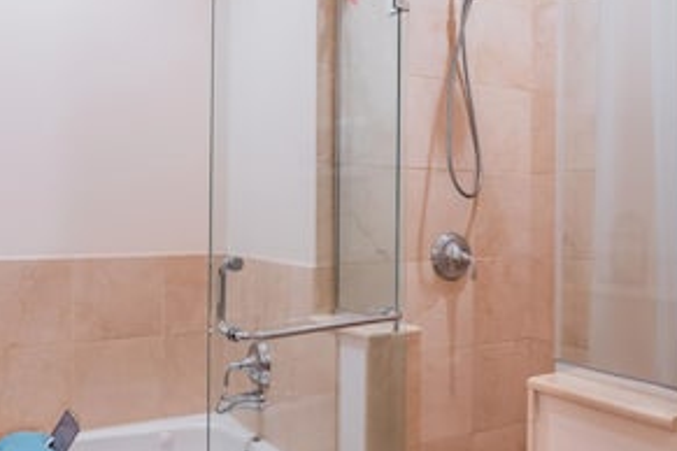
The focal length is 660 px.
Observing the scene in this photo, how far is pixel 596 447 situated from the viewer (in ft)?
3.71

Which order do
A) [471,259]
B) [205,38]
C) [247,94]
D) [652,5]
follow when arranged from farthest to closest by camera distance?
[205,38], [471,259], [247,94], [652,5]

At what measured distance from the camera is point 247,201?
1.78 m

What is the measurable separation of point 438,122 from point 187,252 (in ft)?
3.77

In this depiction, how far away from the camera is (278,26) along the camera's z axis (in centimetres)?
185

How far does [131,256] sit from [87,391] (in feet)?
1.75

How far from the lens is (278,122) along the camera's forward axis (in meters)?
1.84

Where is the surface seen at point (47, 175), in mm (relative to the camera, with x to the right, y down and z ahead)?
(-1041, -174, 2501)

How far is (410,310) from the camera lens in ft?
7.25

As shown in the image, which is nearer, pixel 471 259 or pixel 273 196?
pixel 273 196

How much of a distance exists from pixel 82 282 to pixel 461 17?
1676 millimetres

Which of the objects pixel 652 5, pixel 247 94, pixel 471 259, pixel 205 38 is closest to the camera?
pixel 652 5

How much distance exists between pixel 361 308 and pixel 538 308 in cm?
86

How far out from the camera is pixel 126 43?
264cm

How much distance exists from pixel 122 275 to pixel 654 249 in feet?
6.62

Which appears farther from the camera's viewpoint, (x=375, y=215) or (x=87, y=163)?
(x=87, y=163)

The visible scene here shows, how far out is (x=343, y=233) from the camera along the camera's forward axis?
192cm

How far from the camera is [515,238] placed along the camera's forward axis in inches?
94.5

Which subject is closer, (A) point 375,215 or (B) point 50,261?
(A) point 375,215

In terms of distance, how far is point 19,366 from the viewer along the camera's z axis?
244 cm

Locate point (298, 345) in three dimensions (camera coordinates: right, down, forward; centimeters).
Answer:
(-10, 33, 182)

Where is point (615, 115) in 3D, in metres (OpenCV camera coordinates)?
(0.54, -0.21, 1.25)

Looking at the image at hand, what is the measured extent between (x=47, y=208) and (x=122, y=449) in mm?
945
